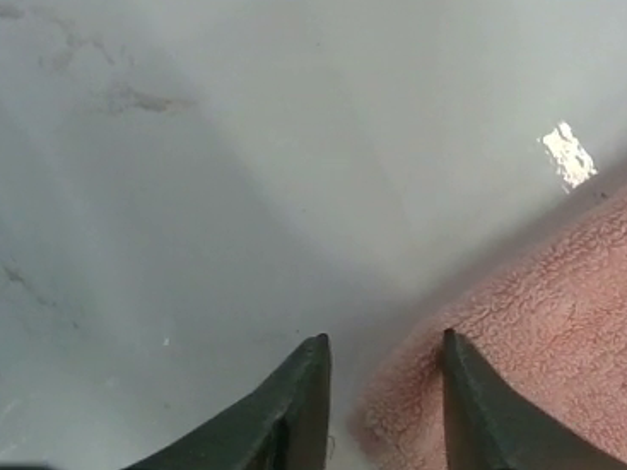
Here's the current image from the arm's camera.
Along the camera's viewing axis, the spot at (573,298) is 0.149 metres out.
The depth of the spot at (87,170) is 0.154 metres.
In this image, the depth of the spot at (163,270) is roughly 0.158 metres.
